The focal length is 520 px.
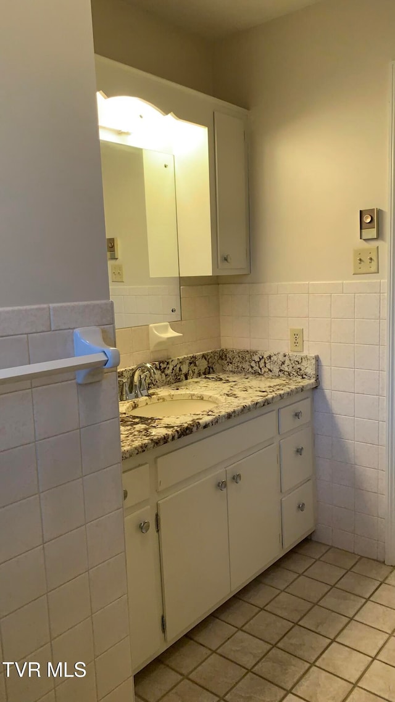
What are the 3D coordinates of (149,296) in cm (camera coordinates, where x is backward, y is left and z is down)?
(-227, 21, -24)

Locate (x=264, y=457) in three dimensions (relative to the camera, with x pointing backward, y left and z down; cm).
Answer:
(-217, -28, 44)

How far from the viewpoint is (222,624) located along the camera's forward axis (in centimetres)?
198

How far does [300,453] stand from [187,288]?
947 millimetres

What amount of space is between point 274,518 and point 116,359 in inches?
56.9

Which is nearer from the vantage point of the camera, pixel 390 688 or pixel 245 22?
pixel 390 688

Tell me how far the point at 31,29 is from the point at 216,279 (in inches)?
69.8

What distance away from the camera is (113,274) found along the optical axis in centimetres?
205

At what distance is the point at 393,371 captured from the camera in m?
2.20

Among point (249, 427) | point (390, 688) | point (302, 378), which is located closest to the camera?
point (390, 688)

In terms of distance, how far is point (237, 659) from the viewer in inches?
70.5

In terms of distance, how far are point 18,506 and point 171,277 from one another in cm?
151

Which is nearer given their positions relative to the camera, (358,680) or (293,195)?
(358,680)

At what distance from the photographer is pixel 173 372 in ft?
8.06

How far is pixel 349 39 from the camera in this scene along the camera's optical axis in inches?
85.0

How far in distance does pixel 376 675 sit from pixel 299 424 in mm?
991

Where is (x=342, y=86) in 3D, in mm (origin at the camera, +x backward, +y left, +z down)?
(-2199, -611, -1114)

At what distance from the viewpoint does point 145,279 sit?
7.33 feet

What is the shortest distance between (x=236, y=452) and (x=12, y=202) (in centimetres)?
131

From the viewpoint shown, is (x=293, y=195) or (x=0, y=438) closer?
(x=0, y=438)

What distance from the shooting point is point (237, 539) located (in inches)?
80.4

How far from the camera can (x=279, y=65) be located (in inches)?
93.7

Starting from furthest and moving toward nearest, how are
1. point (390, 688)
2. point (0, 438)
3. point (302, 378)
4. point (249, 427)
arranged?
point (302, 378), point (249, 427), point (390, 688), point (0, 438)
